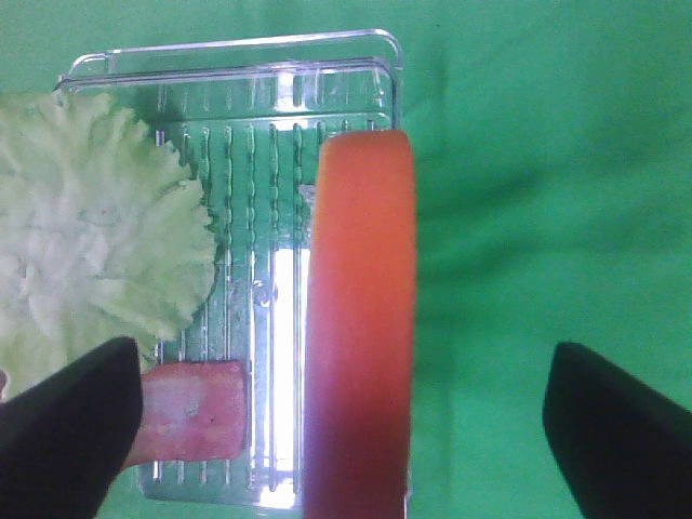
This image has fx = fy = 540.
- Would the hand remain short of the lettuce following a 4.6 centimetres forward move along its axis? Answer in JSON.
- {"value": true}
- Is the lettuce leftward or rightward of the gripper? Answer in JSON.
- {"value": "left"}
